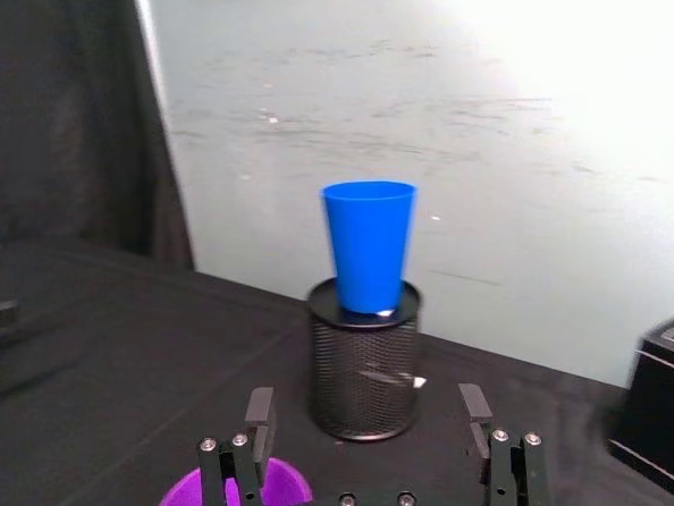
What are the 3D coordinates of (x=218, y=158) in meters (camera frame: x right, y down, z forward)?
(-0.251, -0.201, 0.945)

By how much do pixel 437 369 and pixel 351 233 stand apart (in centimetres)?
19.0

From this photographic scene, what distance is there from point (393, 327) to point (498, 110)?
438 mm

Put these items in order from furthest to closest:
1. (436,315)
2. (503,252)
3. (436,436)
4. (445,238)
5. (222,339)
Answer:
1. (436,315)
2. (445,238)
3. (503,252)
4. (222,339)
5. (436,436)

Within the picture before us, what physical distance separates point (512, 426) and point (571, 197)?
1.223 ft

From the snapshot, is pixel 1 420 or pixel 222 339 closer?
pixel 1 420

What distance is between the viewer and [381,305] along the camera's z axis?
1.011 ft

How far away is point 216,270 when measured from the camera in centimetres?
107.7

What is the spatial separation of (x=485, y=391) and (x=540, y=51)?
432 mm

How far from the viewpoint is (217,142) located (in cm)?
93.2

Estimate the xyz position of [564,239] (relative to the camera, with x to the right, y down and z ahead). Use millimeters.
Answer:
(313, -18, 615)

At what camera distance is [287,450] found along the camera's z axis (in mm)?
318

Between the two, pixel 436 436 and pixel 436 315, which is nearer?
pixel 436 436

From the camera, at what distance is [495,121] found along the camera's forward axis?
0.615 metres

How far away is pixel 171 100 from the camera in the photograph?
3.172 ft

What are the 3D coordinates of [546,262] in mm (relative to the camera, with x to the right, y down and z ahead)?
(299, 14, 638)

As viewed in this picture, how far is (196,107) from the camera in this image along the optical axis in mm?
932

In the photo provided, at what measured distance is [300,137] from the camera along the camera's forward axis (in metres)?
0.809

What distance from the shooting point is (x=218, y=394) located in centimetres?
37.8

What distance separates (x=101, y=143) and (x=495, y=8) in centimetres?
74.4

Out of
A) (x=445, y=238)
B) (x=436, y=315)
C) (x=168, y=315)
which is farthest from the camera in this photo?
(x=436, y=315)

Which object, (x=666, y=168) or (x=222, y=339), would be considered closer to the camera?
(x=222, y=339)

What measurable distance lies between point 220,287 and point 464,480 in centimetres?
39.2
